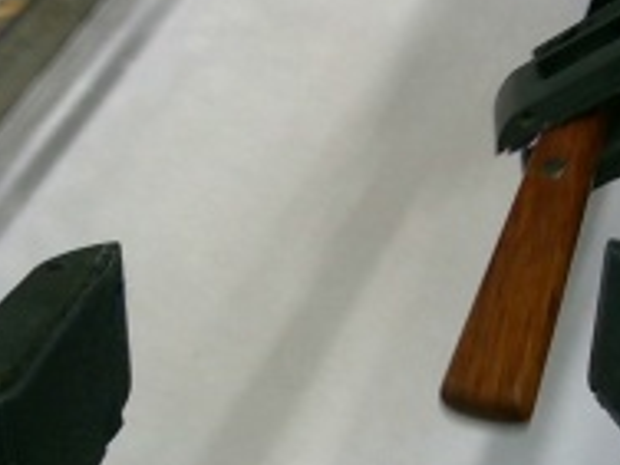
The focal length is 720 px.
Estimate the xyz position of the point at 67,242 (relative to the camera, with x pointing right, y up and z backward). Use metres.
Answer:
(-0.078, -0.003, -0.231)

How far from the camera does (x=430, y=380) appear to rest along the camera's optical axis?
0.706 feet

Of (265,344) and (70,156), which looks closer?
(265,344)

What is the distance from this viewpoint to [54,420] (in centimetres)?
7.5

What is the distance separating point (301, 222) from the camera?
9.30 inches

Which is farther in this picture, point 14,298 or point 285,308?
point 285,308

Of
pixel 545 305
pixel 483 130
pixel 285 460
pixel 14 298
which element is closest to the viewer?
pixel 14 298

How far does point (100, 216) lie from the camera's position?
0.771 feet

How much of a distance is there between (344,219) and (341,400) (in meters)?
0.060

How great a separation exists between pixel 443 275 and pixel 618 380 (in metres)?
0.133

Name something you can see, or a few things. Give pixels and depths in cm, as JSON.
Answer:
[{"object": "handle", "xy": [522, 278], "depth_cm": 14.5}]

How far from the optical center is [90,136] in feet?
0.812

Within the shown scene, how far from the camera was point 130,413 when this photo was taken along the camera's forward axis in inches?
8.21

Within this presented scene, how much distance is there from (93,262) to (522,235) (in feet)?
0.309

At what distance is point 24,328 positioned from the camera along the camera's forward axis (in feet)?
0.249

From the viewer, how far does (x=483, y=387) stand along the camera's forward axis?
0.441 feet

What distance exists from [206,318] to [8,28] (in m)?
0.111

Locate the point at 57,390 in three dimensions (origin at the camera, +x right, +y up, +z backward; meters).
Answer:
(-0.027, -0.017, -0.076)
